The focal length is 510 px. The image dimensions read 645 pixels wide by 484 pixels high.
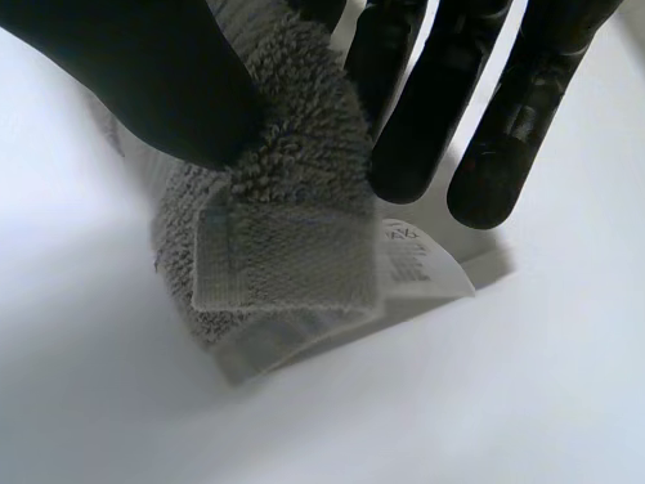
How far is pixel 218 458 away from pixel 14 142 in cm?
21.9

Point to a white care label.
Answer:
(425, 261)

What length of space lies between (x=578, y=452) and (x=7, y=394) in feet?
1.322

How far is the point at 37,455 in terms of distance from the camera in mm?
268

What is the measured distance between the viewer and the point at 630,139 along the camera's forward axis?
22.59 inches

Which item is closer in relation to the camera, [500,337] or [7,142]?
[7,142]

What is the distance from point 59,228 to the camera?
293 mm

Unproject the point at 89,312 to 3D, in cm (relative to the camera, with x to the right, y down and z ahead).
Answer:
(-13.2, 4.0, 29.0)

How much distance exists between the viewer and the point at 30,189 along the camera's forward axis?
0.290 meters

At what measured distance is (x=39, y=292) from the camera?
28.2 cm

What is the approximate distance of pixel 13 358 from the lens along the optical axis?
0.893ft

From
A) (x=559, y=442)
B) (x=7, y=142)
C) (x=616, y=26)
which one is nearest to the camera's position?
(x=7, y=142)

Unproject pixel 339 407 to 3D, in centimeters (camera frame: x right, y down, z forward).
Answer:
(1.1, 11.0, 34.3)

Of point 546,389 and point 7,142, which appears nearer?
point 7,142

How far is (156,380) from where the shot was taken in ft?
0.973

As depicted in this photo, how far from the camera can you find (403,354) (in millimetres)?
370

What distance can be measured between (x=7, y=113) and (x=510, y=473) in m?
0.417

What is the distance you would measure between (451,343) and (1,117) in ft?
1.101
